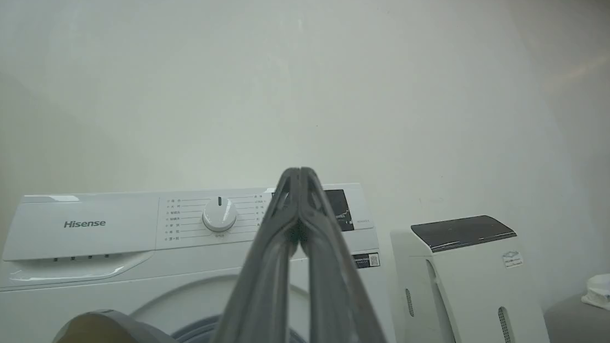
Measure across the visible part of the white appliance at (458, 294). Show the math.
True span ≈ 39.2 cm
Opposite edges: (401, 298), (533, 289)
Span in the image = √((533 − 401)² + (298 − 289)²) = 132 px
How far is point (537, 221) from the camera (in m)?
1.159
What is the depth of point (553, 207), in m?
1.208
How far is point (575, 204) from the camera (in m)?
1.252
